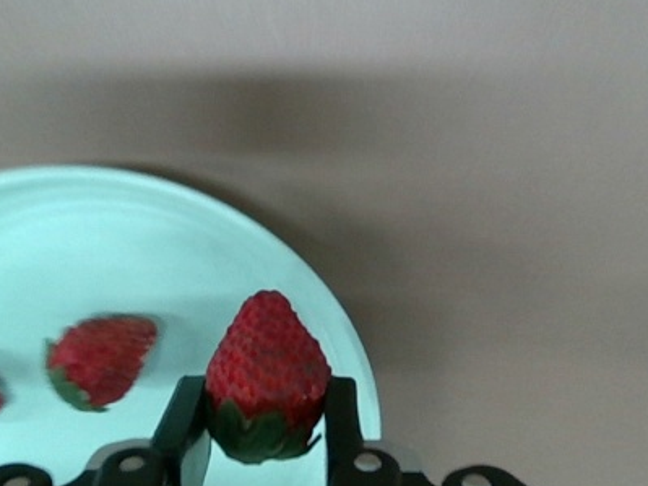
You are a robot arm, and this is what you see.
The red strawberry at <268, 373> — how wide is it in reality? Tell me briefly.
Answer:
Somewhere near 0.029 m.
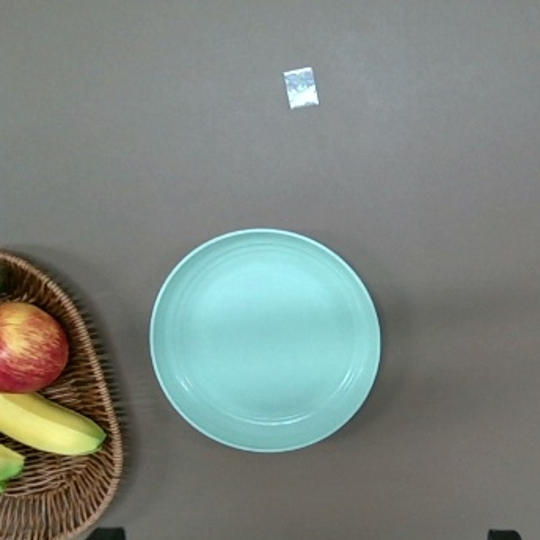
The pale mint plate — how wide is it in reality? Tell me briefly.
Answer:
Somewhere near 0.198 m.
